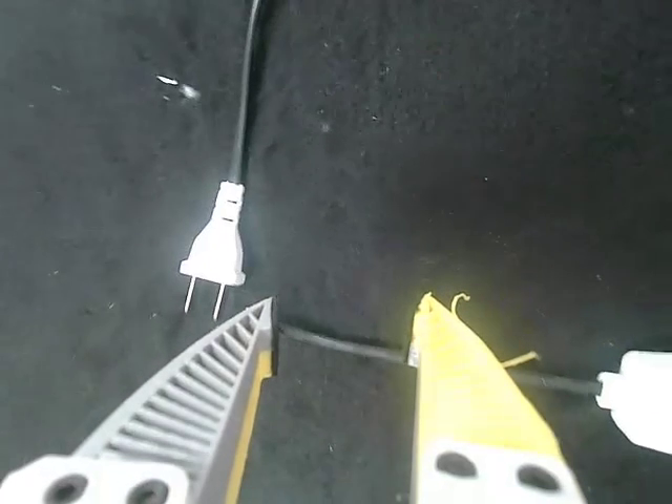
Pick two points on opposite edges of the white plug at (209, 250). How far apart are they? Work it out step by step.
True size ≈ 1.9 cm
Opposite edges: (190, 251), (241, 250)
Apparent size = √((241 − 190)² + (251 − 250)²) = 51 px
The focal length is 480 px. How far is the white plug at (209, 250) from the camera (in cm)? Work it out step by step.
Depth = focal length × true size ÷ apparent size = 480 × 1.9 ÷ 51 = 17.9 cm
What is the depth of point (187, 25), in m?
0.185
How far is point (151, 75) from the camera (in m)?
0.190
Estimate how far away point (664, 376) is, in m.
0.167
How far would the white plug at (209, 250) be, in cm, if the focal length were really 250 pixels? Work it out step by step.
Depth = focal length × true size ÷ apparent size = 250 × 1.9 ÷ 51 = 9.3 cm
